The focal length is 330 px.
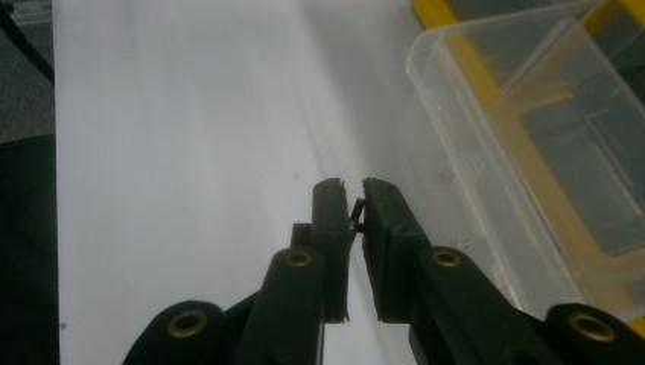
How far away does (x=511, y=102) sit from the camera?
0.628ft

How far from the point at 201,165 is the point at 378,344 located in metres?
0.152

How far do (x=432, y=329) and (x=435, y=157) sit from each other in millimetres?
123

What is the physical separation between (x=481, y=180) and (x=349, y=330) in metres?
0.114

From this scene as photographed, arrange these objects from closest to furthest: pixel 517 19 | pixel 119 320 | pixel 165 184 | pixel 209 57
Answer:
pixel 517 19 → pixel 119 320 → pixel 165 184 → pixel 209 57

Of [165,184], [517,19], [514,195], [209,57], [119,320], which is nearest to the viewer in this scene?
[514,195]

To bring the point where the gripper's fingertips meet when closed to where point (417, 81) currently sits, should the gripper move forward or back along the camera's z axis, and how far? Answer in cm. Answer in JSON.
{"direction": "forward", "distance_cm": 2.5}

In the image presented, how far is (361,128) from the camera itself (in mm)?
233

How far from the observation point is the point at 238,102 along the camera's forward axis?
9.20 inches

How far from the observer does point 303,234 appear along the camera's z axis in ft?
0.289

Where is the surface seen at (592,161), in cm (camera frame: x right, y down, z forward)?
(12.6, -1.0, 15.2)

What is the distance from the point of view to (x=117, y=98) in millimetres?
228

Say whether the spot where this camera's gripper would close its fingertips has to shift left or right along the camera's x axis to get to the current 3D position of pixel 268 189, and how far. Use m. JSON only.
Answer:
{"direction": "left", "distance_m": 0.042}

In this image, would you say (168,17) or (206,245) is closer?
(206,245)

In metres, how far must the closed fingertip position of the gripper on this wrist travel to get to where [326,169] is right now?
0.108

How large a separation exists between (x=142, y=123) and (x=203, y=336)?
20.6 cm

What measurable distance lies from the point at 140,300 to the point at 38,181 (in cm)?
21.6

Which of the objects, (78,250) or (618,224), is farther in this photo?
(78,250)

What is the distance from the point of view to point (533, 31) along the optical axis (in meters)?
0.149

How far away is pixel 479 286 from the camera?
0.062m

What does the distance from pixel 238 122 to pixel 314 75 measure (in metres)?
0.068

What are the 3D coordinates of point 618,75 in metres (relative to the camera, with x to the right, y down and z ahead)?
(0.121, -0.044, 0.134)

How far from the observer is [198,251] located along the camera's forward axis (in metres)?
0.192

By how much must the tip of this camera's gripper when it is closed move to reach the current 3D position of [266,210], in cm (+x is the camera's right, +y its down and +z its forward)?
(-4.2, 0.9, 9.2)

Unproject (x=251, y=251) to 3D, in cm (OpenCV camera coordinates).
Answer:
(-4.1, 4.0, 19.5)

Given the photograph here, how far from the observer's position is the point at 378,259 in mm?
84

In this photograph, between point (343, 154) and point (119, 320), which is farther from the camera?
point (343, 154)
